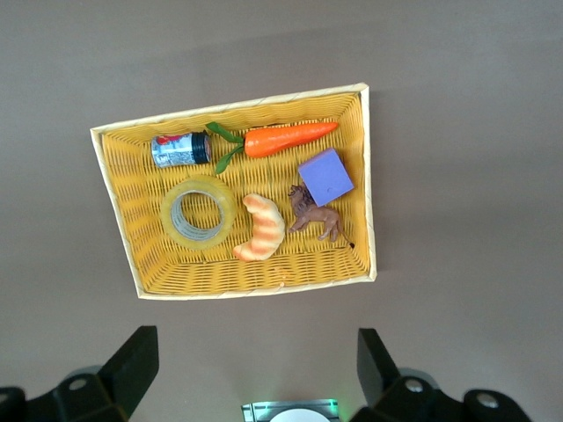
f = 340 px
Which edge of the tape, right or left as the camera sees it, should a person grab to hold it at the end farthest from the gripper?
left

Does moving the tape to the image centre require increasing its x-coordinate?
yes

